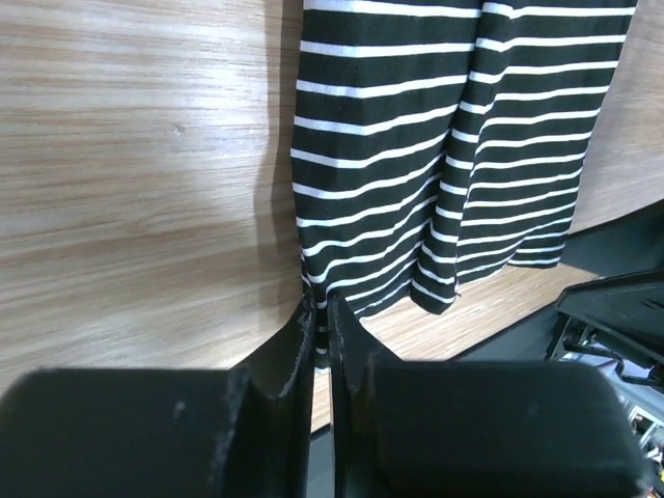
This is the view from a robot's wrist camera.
To grab the striped cloth located at [446, 113], do I steer left or right?
=> Right
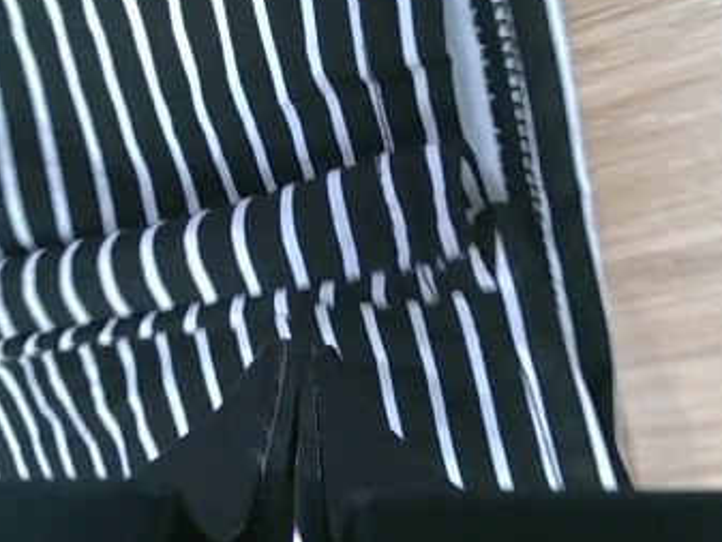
To grab the striped cloth located at [63, 71], do I steer left or right?
=> Left
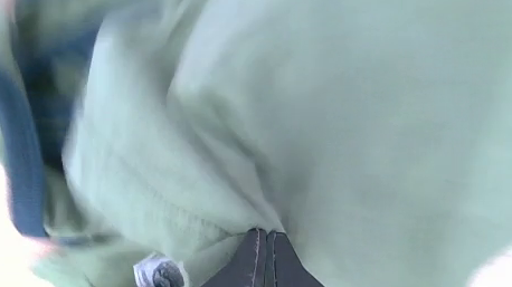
To grab the cloth located at [376, 92], do I steer left or right?
=> Right
